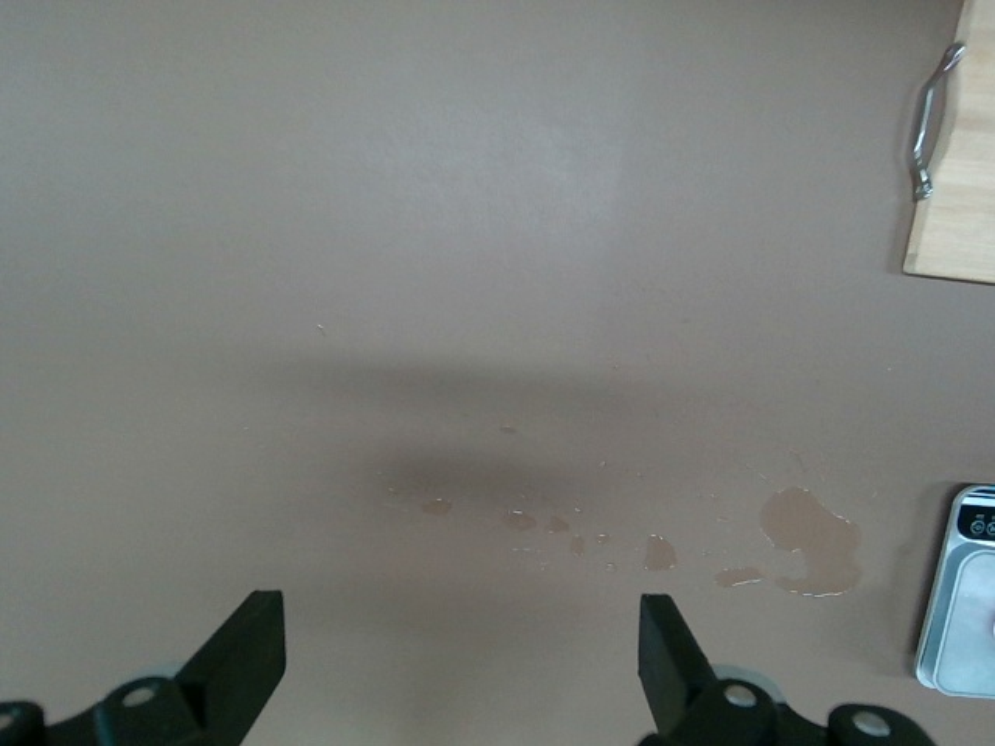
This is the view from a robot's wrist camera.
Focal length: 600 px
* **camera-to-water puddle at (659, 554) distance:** 55.7 cm
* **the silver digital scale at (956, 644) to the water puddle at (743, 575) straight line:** 19.6 cm
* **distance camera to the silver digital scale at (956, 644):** 54.4 cm
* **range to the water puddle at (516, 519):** 54.8 cm
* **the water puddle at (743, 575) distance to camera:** 56.3 cm
